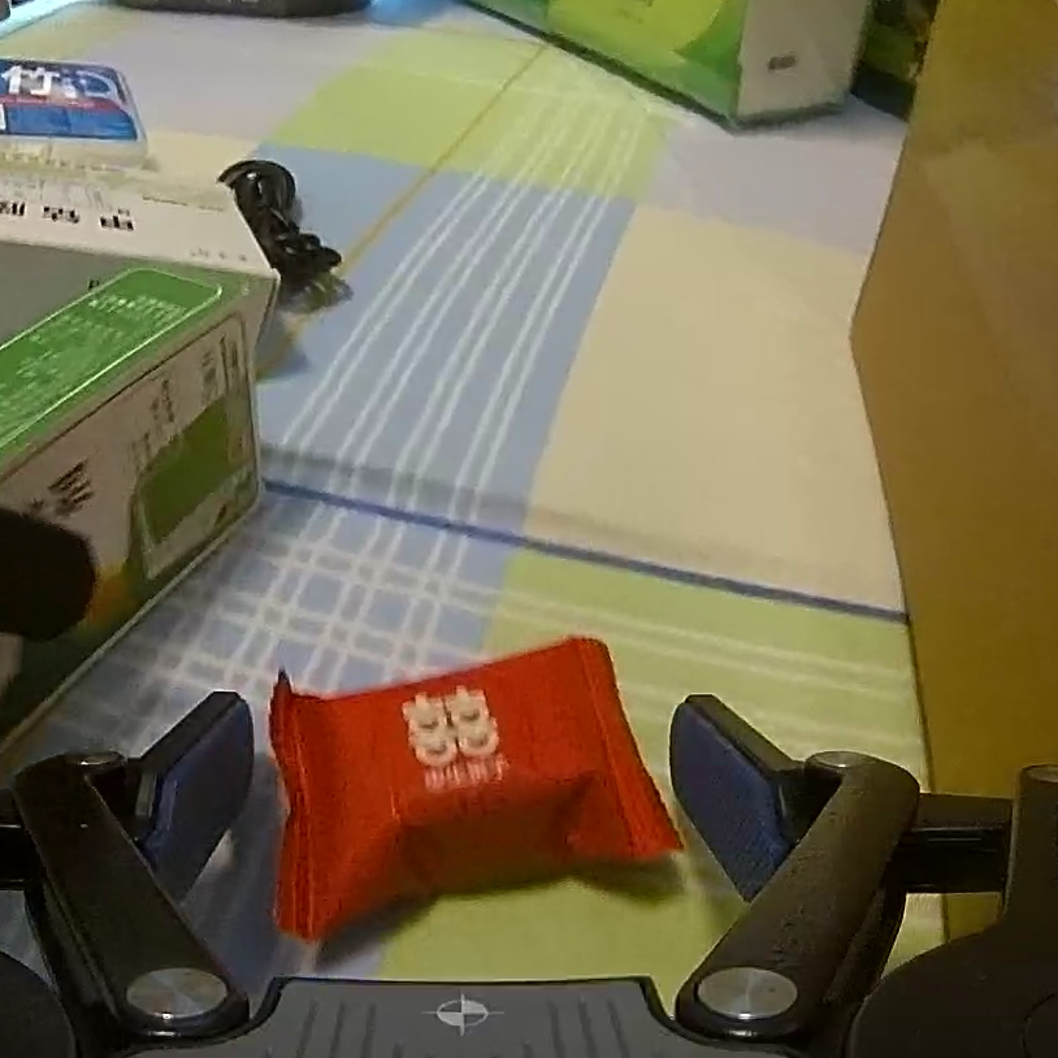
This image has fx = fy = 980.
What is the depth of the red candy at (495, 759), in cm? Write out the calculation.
Physical size ≈ 5.5 cm
Endpoints: (289, 810), (627, 728)
Size in pixels = √((627 - 289)² + (810 - 728)²) = 348 px
Distance from the camera = focal length × physical size / size in pixels = 980 × 5.5 / 348 = 15.5 cm
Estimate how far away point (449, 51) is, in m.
0.45
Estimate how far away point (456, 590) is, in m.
0.20
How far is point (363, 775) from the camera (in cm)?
14.4
